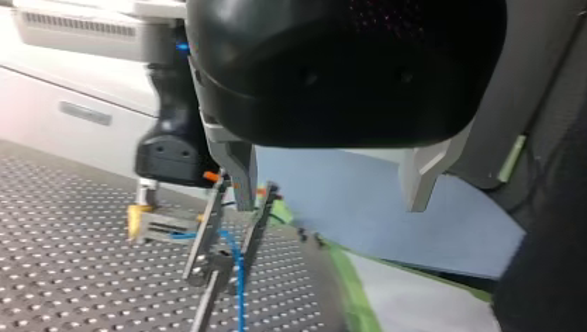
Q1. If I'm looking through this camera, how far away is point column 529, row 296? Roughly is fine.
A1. 65 cm

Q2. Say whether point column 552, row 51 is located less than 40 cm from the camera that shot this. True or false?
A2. false

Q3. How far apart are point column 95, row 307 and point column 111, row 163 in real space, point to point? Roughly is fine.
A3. 86 cm

